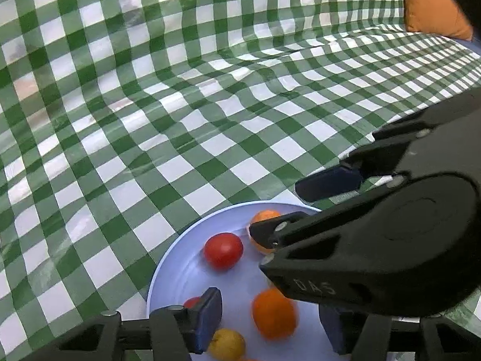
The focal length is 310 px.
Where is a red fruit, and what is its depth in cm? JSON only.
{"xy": [222, 251], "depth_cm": 25.2}
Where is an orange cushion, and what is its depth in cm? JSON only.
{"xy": [431, 11], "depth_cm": 75.2}
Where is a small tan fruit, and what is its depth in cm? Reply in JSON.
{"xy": [226, 348], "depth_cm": 20.3}
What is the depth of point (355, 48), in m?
0.58
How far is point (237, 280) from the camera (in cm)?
25.9
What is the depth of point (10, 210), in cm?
27.1
